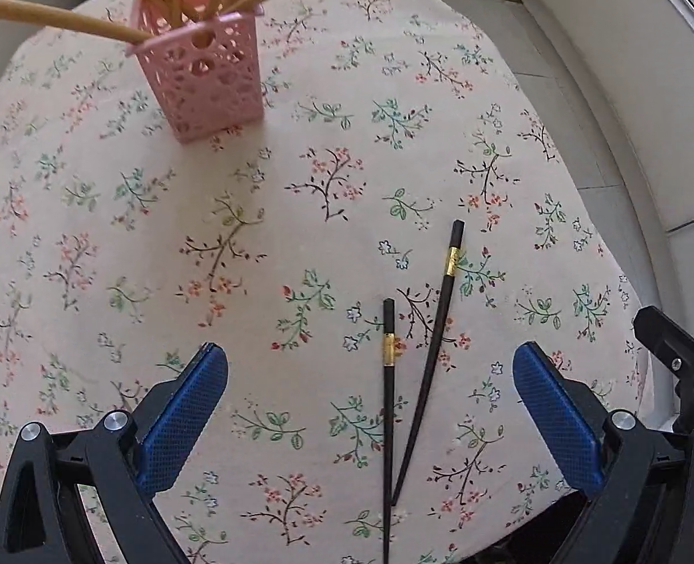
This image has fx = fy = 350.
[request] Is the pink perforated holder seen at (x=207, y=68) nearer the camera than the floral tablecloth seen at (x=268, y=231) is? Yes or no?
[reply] yes
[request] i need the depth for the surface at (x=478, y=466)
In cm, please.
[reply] 21.1 centimetres
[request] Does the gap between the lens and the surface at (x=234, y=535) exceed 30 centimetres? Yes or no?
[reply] no
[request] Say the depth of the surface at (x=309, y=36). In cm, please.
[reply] 26.0 centimetres
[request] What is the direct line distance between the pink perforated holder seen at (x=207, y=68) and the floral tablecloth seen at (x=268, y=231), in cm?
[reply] 11.1 centimetres
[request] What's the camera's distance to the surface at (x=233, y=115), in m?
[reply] 0.222 metres
